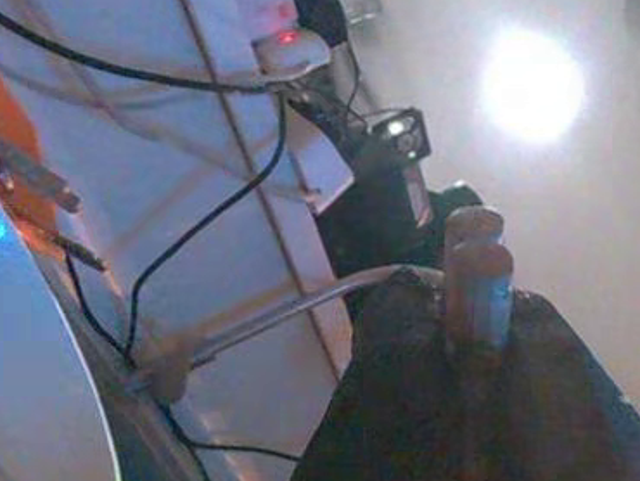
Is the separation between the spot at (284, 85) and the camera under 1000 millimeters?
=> Yes
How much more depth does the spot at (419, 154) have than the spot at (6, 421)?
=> 632 millimeters
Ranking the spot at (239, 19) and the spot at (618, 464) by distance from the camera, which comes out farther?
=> The spot at (239, 19)
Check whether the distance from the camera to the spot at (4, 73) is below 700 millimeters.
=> Yes
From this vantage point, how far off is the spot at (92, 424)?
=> 256 millimeters
